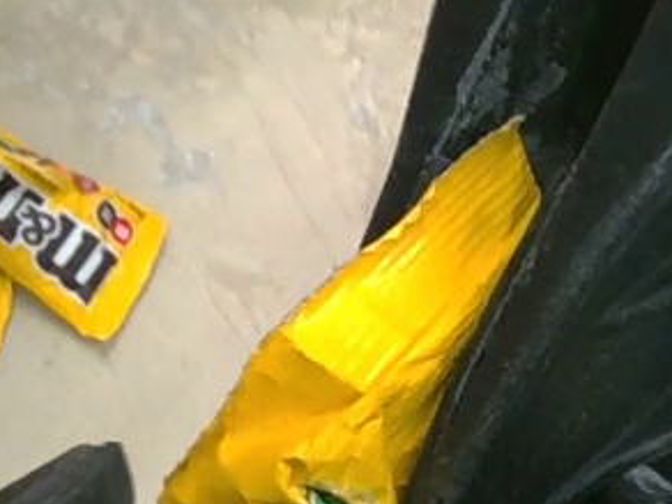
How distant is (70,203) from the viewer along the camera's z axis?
40.6cm

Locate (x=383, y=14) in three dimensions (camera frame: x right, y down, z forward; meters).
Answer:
(0.028, -0.138, 0.583)

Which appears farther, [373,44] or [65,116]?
[373,44]

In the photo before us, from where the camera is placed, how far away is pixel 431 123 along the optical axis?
0.116 meters

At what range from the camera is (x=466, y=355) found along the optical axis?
0.107 metres

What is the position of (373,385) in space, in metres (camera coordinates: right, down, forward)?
(0.004, 0.014, 0.101)

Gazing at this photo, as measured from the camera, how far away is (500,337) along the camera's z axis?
105 millimetres

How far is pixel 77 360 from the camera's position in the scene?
15.73 inches

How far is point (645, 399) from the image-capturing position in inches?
4.71

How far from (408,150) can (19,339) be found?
0.310 metres

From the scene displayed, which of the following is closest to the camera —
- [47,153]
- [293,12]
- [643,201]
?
[643,201]

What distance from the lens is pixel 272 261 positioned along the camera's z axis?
463mm

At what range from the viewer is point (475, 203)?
4.38 inches

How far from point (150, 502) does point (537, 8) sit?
1.027ft

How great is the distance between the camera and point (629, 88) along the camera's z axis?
0.328ft

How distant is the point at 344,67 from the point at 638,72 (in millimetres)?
456

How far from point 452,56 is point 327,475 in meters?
0.050

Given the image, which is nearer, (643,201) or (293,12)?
(643,201)

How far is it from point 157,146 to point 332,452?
38.4 cm

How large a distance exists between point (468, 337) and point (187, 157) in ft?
1.244

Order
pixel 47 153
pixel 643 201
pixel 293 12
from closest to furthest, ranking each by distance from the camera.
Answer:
pixel 643 201
pixel 47 153
pixel 293 12

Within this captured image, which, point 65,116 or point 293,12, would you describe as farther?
point 293,12

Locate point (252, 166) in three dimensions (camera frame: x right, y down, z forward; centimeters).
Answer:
(-4.0, -4.1, 48.7)
